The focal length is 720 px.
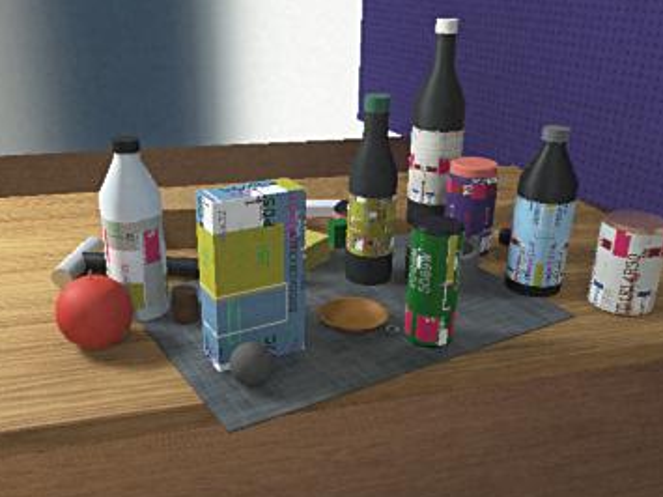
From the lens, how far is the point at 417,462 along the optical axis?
201.5 centimetres

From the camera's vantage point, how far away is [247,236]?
2.202 feet

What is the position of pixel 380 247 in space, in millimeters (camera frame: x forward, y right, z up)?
(889, 60, 1)

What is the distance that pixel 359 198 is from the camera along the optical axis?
2.850ft

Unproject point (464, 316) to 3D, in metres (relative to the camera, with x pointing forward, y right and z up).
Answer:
(0.834, 0.154, -0.080)

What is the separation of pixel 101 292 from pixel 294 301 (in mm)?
195

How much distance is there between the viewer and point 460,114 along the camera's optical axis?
3.455ft

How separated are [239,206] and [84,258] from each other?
0.348 meters

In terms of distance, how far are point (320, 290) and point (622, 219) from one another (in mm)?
364

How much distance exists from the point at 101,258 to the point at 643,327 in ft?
2.168

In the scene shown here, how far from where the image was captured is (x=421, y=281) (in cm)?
73.6

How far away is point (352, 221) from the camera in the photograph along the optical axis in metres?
0.887

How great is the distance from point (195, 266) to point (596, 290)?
19.32 inches

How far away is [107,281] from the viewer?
73.8cm

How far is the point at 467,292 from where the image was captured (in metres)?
0.895

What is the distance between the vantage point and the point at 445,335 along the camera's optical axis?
29.84 inches

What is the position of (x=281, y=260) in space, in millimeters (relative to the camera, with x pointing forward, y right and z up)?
(700, -49, -12)
